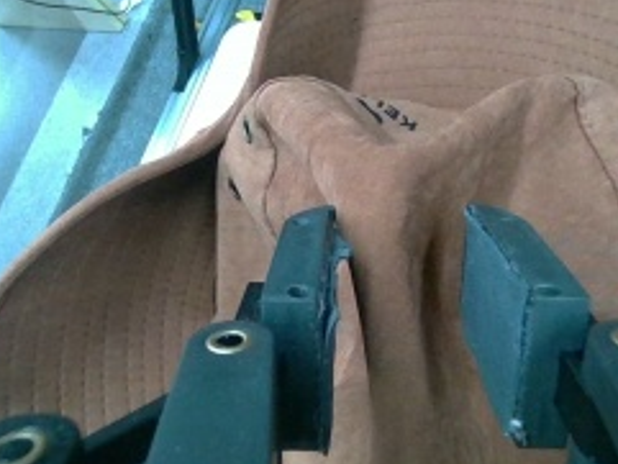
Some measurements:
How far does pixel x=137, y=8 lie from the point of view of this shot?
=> 159 centimetres
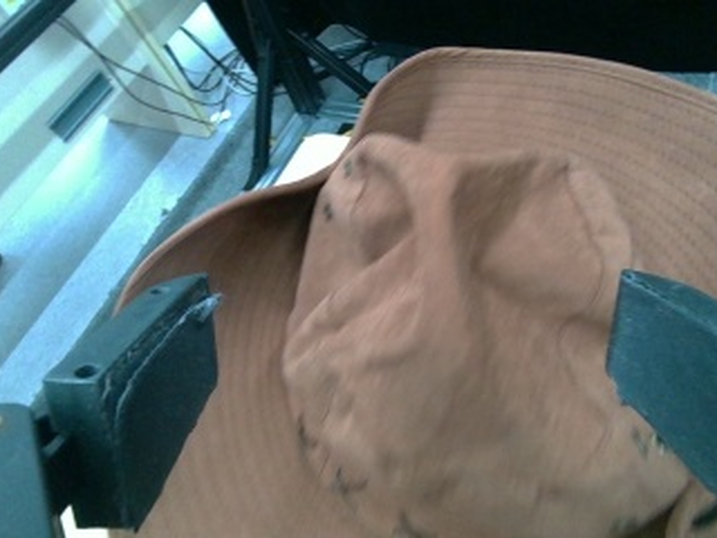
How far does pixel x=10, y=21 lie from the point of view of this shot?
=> 88 centimetres
